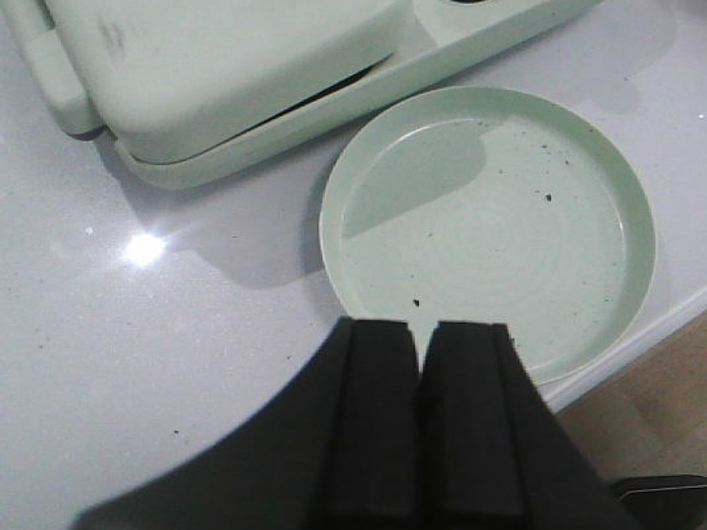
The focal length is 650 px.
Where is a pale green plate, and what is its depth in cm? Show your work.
Location: (480, 204)
Edges: (327, 187), (651, 268)
Apparent size = √((651 - 327)² + (268 - 187)²) = 334 px
Actual size ≈ 18.6 cm
Distance = focal length · actual size / apparent size = 650 · 18.6 / 334 = 36.2 cm
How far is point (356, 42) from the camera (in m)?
0.321
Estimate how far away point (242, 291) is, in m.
0.358
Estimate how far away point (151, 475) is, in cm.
31.4
